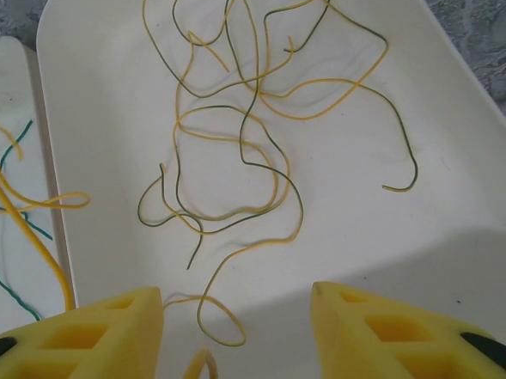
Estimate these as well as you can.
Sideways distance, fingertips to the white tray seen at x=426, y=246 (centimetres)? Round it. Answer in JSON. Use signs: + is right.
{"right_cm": 12}

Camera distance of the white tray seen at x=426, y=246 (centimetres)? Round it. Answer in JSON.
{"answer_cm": 20}

